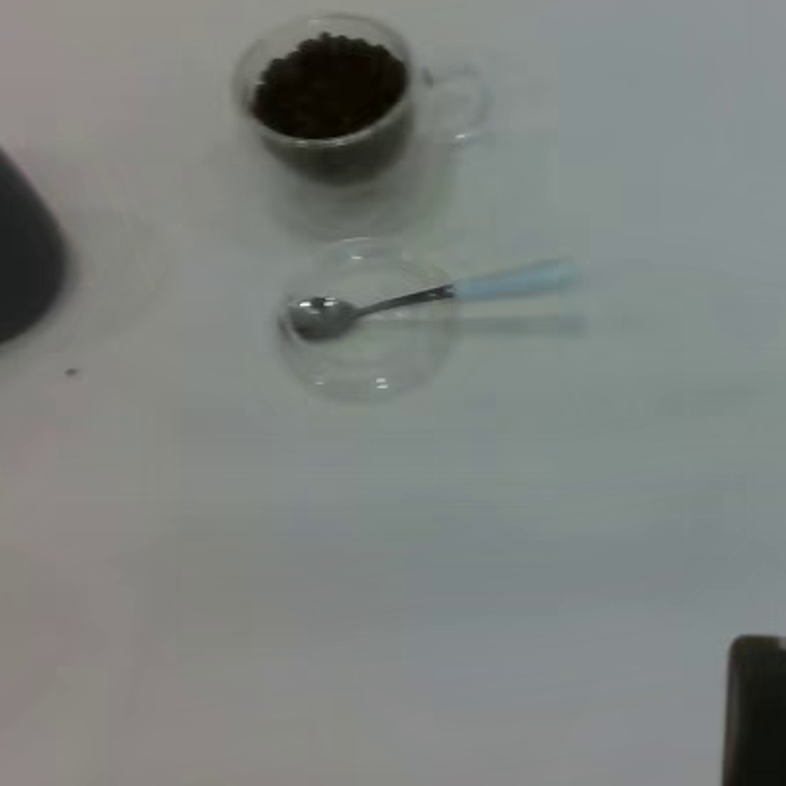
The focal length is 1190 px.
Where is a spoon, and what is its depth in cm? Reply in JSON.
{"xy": [320, 316], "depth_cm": 57.6}
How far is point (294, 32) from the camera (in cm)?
57.4
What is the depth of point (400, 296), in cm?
58.2
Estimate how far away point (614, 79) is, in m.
0.66
